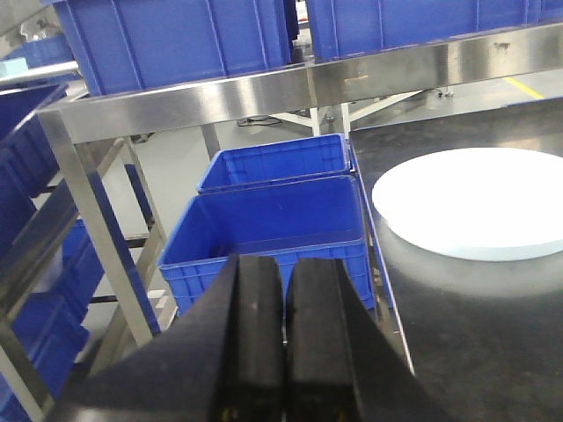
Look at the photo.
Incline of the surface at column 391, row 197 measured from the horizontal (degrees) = 43
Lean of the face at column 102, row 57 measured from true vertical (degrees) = 4
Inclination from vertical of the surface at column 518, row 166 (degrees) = 50
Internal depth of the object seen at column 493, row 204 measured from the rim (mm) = 17
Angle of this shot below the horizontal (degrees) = 27
